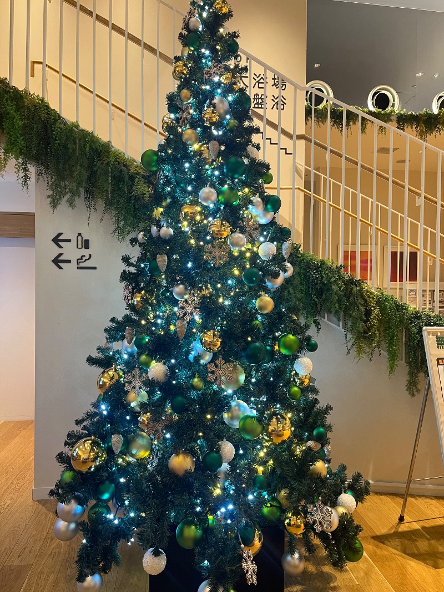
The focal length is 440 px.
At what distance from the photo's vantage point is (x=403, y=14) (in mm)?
5965

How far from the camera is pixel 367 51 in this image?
21.4 feet

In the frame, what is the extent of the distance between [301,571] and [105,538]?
83 cm

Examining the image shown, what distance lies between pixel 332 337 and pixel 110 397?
5.32 ft

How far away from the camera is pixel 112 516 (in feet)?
5.83

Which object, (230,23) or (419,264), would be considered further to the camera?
(230,23)

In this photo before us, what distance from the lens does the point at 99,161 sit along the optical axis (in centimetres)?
271

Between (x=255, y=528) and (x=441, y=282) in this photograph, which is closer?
(x=255, y=528)

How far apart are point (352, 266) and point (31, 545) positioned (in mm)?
6060

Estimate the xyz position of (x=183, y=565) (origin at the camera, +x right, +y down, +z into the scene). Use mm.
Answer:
(-156, 1087, 1778)

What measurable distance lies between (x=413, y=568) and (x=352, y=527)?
54cm

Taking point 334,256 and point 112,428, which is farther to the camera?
point 334,256

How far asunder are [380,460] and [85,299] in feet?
7.33

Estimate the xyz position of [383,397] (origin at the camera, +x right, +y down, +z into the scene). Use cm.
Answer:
(108, 67, 293)

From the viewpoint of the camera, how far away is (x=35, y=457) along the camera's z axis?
2.84m

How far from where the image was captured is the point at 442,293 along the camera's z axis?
6699 millimetres

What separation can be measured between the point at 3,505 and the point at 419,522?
250 centimetres

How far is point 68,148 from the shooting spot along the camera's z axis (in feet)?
8.84

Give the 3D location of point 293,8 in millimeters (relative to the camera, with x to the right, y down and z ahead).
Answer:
(688, -2748, 4207)

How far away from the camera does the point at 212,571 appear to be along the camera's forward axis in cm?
151

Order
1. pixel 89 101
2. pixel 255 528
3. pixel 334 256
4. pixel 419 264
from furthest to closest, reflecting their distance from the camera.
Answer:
pixel 334 256 → pixel 89 101 → pixel 419 264 → pixel 255 528

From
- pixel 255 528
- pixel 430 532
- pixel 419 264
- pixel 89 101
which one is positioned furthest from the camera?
pixel 89 101

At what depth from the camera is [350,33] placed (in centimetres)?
623
